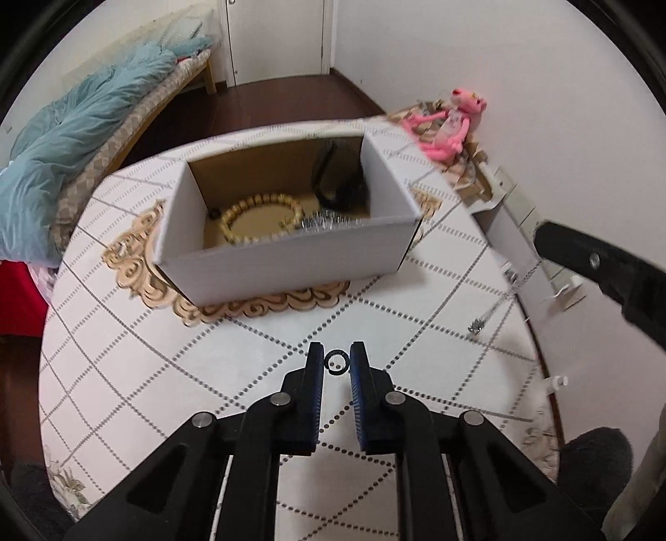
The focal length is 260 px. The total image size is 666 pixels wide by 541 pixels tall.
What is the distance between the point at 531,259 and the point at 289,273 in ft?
2.287

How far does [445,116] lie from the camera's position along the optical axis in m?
0.644

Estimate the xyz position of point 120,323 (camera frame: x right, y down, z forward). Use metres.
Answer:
(-0.208, 0.040, 0.180)

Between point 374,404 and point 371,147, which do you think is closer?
point 374,404

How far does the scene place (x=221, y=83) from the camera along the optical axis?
1588 mm

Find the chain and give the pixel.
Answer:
(495, 308)

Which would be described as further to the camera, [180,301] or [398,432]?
[180,301]

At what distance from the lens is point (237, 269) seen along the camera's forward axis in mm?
162

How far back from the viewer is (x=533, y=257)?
1.812 ft

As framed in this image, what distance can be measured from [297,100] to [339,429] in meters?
1.865

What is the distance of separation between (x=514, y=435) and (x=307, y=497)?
0.175 m

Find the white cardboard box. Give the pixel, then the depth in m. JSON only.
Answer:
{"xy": [292, 257], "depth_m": 0.166}

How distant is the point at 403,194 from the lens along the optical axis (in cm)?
17.2

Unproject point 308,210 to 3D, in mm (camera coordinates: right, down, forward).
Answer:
(-27, -73, 250)

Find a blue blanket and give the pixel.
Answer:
[75,137]

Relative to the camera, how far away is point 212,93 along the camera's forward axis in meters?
1.565

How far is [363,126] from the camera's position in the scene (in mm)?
357

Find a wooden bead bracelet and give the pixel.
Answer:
(258, 213)

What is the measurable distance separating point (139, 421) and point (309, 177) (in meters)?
0.281

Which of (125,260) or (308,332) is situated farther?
(125,260)

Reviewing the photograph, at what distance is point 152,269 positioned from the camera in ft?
0.695

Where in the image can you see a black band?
[339,183]

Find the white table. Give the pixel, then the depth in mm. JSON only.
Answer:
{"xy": [145, 353], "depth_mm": 171}
